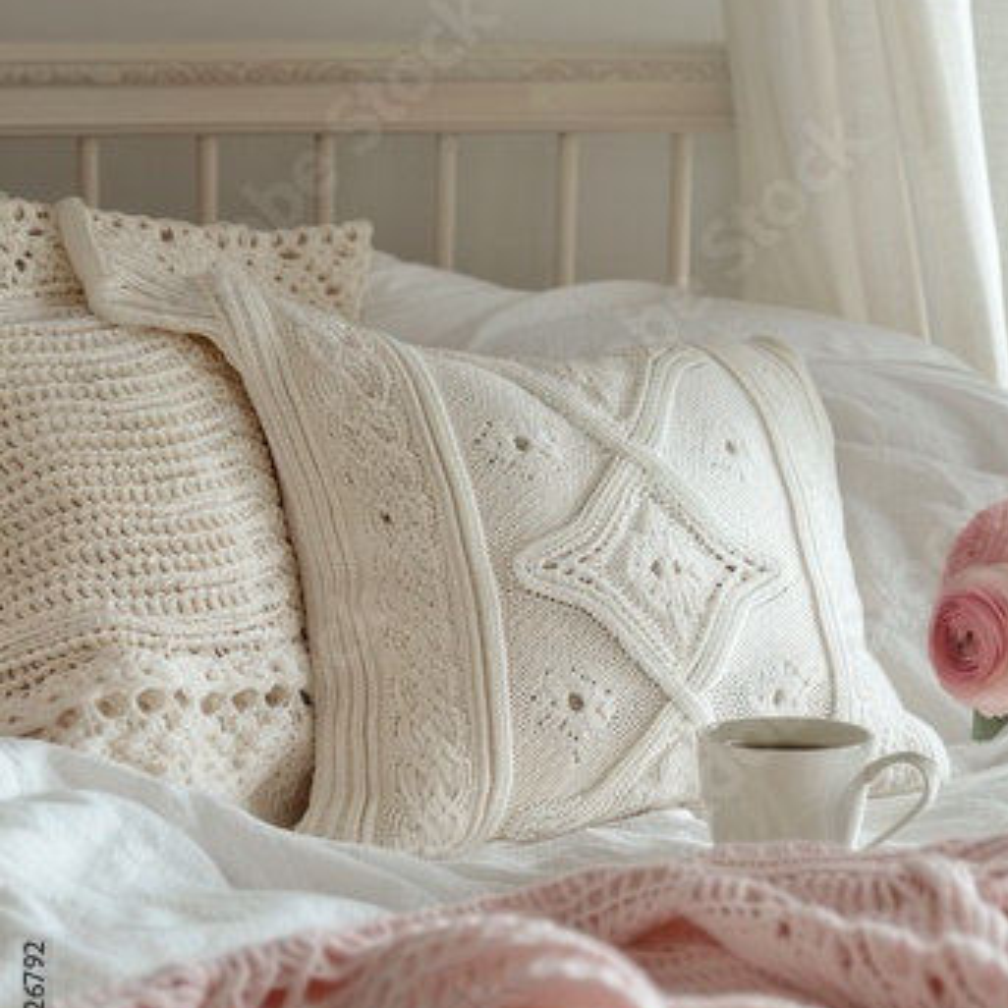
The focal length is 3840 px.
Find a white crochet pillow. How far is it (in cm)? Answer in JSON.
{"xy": [532, 564], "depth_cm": 198.1}
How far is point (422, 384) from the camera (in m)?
2.04
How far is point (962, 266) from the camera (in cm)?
243.7
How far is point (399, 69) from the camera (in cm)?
256.3
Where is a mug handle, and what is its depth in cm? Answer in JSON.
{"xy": [915, 806], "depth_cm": 180.4}
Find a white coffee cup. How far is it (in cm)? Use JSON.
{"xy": [800, 779], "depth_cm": 175.4}
